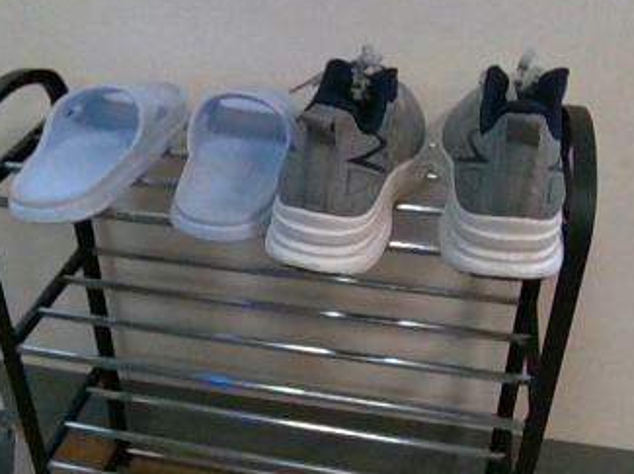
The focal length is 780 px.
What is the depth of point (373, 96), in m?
0.540
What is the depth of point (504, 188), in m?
0.504
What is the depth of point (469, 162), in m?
0.523
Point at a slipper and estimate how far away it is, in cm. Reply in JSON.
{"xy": [106, 133], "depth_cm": 62.9}
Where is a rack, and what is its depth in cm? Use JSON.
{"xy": [348, 469], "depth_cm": 96.7}
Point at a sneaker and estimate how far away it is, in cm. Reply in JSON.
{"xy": [354, 158], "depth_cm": 54.0}
